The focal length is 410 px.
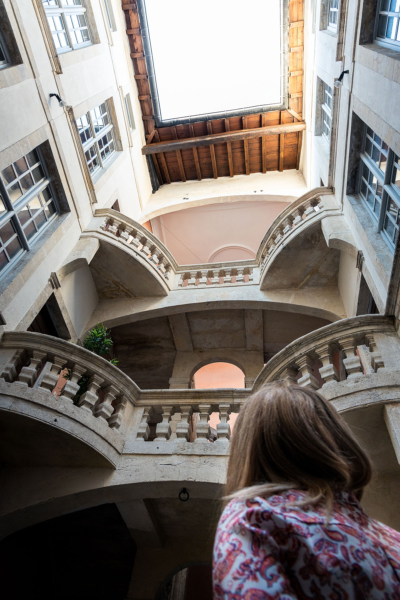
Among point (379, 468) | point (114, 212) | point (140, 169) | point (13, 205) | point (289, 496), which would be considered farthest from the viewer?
point (140, 169)

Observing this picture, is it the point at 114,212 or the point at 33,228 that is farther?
the point at 114,212

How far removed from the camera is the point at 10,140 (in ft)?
21.2

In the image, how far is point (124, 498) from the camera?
5.52 meters

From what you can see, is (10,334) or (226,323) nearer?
(10,334)

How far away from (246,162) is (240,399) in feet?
36.1

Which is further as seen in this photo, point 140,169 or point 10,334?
point 140,169

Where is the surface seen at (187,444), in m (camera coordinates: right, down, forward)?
(-0.17, 1.95, 5.55)

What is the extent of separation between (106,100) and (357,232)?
8.15 metres

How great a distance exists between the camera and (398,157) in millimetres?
5648

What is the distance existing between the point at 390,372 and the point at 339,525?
12.7 ft

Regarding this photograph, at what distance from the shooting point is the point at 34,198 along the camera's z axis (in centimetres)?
749

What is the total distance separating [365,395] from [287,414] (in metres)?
3.50

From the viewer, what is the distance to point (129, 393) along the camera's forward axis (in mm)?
6211

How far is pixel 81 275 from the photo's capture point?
909 centimetres

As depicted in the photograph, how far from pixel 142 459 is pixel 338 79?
728cm

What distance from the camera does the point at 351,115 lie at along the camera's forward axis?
6.95 m

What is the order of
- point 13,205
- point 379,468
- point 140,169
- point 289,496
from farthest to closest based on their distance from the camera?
point 140,169 → point 13,205 → point 379,468 → point 289,496

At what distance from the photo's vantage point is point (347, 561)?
3.57ft

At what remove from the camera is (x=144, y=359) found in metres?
11.1

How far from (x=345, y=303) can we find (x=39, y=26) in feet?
26.3

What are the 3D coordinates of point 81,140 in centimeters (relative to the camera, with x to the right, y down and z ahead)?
(-276, -374, 962)

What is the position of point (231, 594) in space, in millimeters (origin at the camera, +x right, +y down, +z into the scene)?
(80, 745, 1041)
